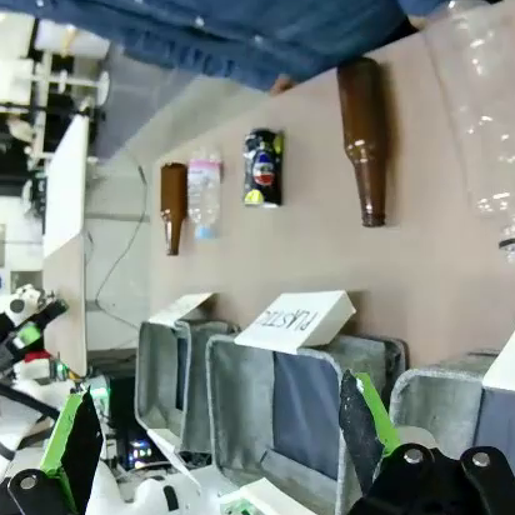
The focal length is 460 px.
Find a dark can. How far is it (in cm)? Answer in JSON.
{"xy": [263, 144], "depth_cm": 63.0}
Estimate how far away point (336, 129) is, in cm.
54.5
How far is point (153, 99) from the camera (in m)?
3.273
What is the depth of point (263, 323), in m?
0.575
